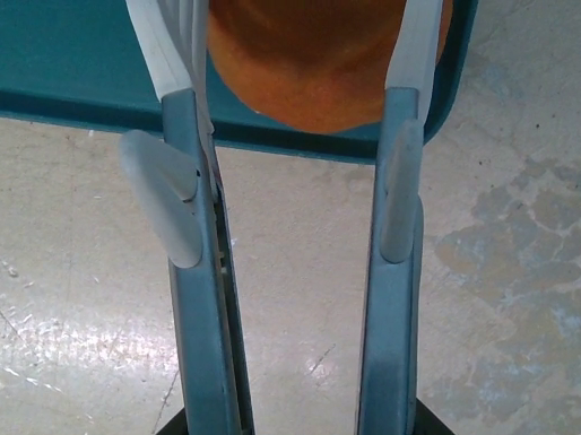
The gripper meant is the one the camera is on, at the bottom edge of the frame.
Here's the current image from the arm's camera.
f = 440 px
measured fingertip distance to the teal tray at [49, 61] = 0.17 meters.
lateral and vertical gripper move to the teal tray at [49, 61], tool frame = 0.10 meters left, 0.07 meters up.
